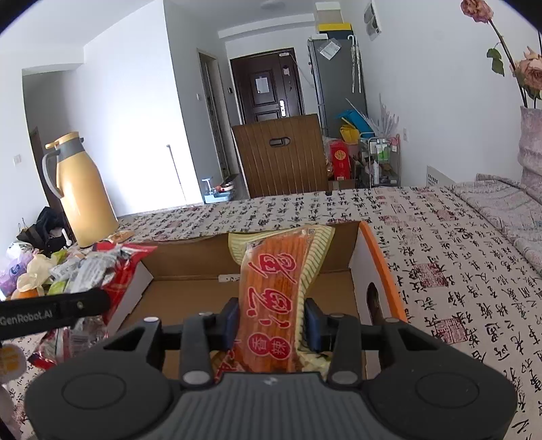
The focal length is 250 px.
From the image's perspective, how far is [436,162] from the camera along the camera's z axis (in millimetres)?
1100

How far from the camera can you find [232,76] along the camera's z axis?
12.498ft

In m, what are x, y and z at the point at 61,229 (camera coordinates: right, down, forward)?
(-1.942, -0.137, 1.728)

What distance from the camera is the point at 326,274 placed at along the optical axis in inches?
12.15

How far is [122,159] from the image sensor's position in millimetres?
2596

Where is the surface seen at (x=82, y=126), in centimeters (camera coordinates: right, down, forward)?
(-253.0, -158.1, 237.6)

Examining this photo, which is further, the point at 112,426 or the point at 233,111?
the point at 233,111

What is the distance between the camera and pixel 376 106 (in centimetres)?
203.8

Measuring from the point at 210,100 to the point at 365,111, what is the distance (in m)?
2.108

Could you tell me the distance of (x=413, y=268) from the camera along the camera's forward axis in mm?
287

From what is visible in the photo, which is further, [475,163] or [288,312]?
[475,163]

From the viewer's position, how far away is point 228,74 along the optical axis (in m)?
3.621

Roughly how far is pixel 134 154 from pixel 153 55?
3.962ft

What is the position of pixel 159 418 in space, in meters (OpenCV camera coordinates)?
(-0.023, 0.036, 0.039)

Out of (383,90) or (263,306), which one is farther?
(383,90)

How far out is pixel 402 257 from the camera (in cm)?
31.3

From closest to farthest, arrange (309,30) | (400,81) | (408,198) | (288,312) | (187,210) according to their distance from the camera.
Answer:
(288,312)
(408,198)
(187,210)
(400,81)
(309,30)

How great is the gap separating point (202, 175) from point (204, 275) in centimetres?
269.2

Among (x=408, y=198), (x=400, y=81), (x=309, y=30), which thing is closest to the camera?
(x=408, y=198)

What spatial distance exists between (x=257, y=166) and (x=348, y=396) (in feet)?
3.535

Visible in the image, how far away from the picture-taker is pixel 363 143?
1797 millimetres

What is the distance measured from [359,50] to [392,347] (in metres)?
3.037

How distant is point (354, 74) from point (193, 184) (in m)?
2.222
